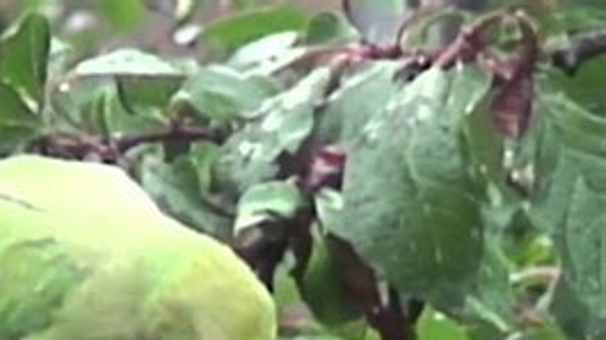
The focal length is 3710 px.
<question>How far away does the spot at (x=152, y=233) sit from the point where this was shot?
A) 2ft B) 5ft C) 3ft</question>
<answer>B)</answer>
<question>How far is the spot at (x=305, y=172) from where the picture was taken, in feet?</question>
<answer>5ft</answer>
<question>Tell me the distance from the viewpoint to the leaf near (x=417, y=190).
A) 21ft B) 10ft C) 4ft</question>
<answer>C)</answer>
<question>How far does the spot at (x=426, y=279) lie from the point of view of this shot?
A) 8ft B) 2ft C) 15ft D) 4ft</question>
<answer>D)</answer>
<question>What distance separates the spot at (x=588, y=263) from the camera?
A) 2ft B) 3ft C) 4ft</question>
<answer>C)</answer>
